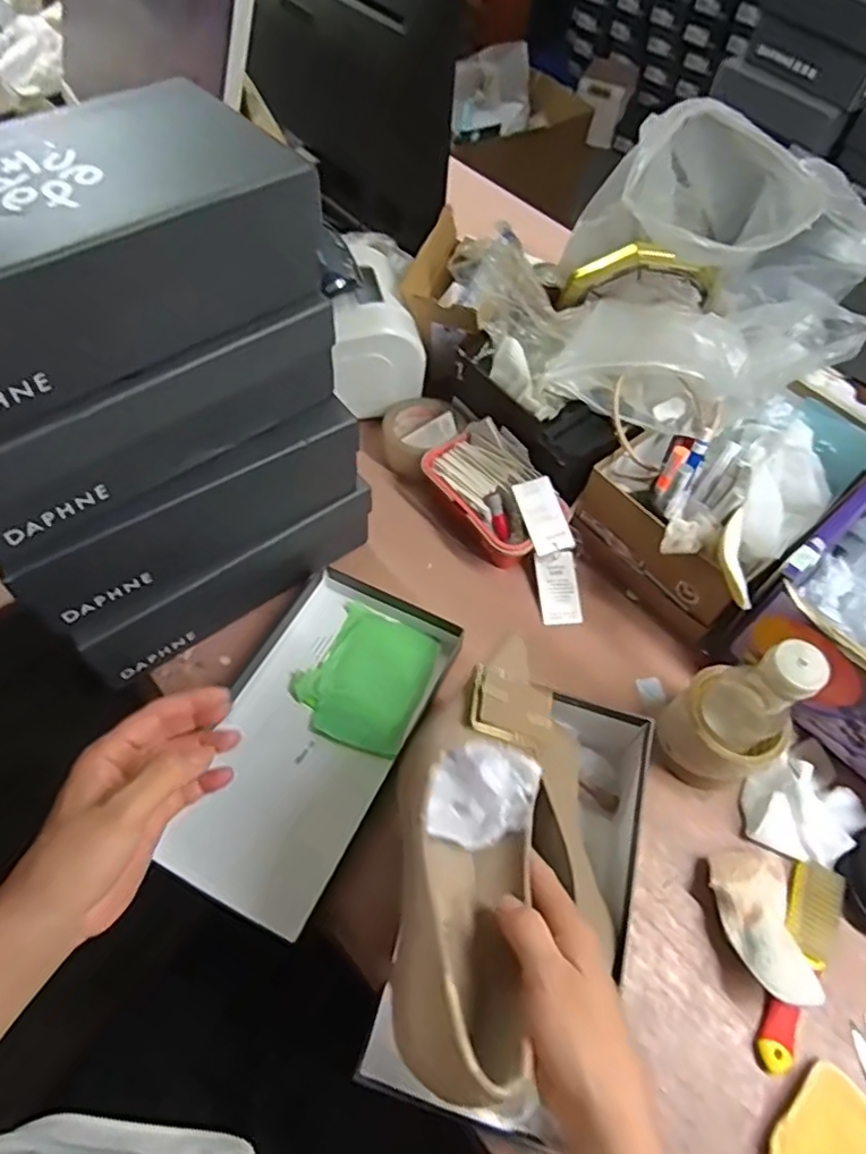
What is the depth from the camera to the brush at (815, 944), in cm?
51.9
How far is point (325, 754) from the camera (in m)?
0.584
